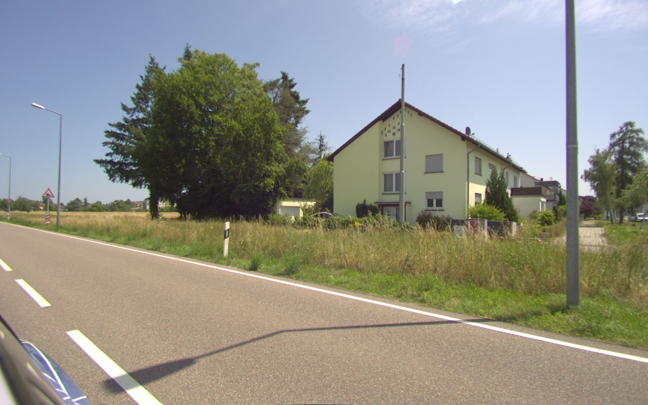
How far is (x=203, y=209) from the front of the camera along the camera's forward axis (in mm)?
35102

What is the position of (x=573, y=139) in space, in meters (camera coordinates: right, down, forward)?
(3.55, -0.84, 4.71)

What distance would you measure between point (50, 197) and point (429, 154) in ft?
100.0

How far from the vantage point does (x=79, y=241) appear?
52.7ft

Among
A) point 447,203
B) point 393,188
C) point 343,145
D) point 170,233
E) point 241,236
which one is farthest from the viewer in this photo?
point 343,145

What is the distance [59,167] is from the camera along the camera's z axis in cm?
2458

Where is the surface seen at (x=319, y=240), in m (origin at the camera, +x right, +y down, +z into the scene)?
(0.01, 1.05, 9.26)

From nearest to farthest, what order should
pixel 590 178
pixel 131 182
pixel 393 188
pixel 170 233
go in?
pixel 170 233 < pixel 393 188 < pixel 131 182 < pixel 590 178

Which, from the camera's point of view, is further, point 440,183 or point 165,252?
point 440,183

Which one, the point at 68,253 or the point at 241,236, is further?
the point at 68,253

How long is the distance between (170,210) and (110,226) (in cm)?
2863

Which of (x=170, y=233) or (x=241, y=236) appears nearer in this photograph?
(x=241, y=236)

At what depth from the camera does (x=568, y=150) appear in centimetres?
472

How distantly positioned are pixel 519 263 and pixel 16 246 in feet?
58.6

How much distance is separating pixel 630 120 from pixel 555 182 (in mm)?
17043

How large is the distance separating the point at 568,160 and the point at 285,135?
29942mm

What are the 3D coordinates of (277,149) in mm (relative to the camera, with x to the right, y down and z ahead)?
(-3737, -4577, 30638)

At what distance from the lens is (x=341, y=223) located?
23293mm

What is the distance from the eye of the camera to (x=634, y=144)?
168ft

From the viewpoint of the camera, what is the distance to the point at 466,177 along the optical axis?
2359 centimetres

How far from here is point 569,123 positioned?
4.74 m

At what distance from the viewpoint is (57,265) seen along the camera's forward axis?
8959mm

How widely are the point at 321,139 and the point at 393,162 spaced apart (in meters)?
50.1
